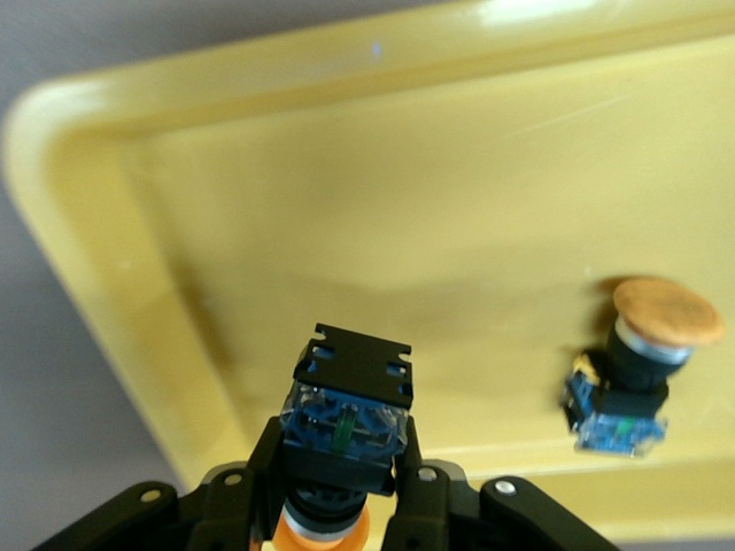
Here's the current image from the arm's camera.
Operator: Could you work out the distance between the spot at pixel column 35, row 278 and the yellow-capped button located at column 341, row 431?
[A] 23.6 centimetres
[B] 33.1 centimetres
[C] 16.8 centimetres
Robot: C
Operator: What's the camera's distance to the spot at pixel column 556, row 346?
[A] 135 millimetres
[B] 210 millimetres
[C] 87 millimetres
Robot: B
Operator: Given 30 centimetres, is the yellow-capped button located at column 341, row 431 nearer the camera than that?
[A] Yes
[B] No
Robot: A
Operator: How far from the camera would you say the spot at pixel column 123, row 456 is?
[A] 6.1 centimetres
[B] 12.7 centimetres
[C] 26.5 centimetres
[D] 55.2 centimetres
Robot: C
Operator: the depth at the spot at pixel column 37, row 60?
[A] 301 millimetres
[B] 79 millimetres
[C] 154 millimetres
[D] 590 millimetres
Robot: C
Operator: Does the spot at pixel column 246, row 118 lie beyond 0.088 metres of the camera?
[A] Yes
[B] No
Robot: A
